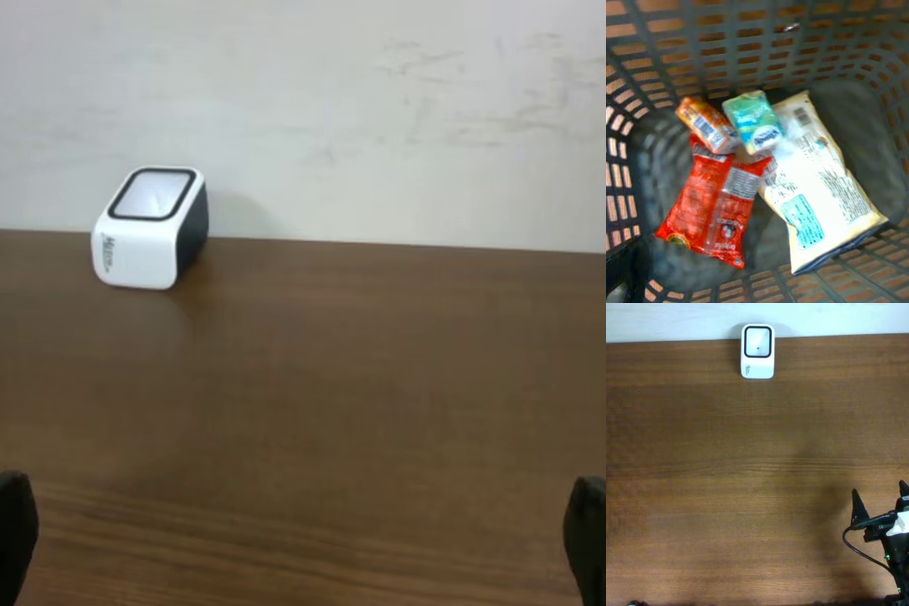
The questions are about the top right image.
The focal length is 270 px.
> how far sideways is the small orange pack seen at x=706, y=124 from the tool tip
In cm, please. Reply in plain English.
I'd say 9.1 cm left.
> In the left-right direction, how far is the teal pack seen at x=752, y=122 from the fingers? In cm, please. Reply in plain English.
4.0 cm left.
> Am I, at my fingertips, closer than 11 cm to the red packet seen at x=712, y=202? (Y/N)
N.
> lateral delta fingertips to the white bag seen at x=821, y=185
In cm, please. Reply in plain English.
Maybe 4.2 cm right.
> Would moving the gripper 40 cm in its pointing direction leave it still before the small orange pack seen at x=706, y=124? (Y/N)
N.
